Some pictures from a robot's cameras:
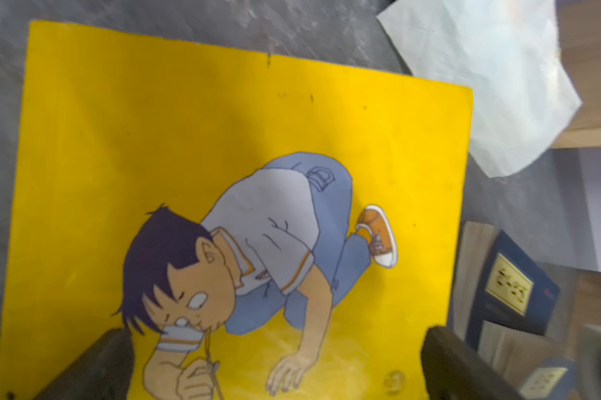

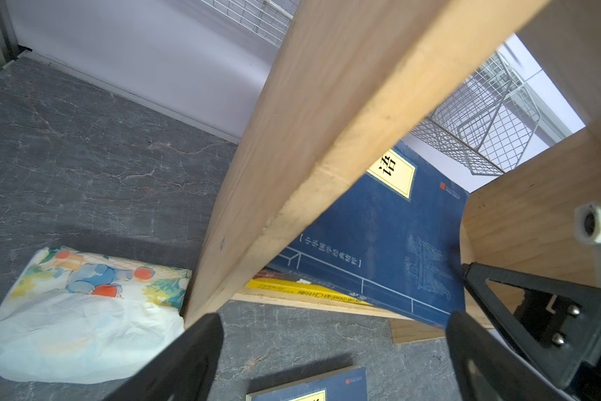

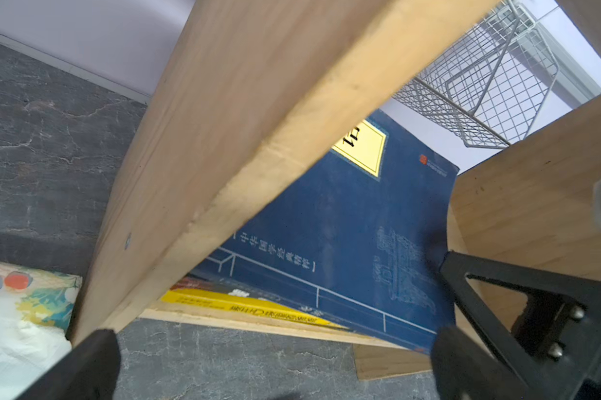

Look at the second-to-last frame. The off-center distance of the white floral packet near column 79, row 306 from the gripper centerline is 9in left.
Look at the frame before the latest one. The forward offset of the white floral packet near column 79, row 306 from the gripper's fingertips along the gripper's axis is 4in.
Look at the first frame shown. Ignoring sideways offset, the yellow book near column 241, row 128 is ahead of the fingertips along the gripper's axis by 1in.
